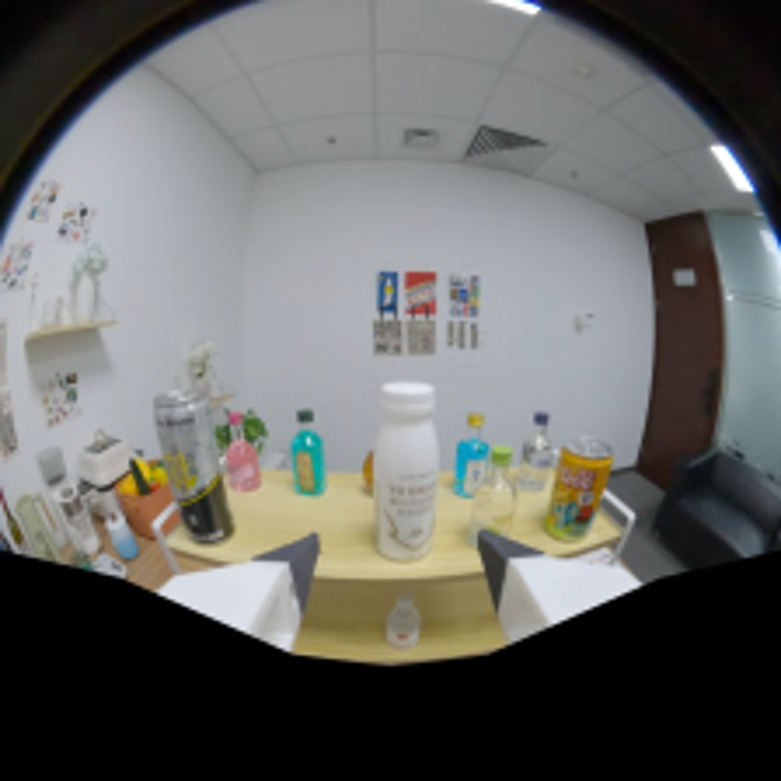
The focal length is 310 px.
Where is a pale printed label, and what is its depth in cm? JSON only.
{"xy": [409, 510], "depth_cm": 22.2}
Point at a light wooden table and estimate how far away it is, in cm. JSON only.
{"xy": [332, 531], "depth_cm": 27.4}
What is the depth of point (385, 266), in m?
1.92
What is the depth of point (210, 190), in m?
1.21
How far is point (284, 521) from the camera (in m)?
0.29
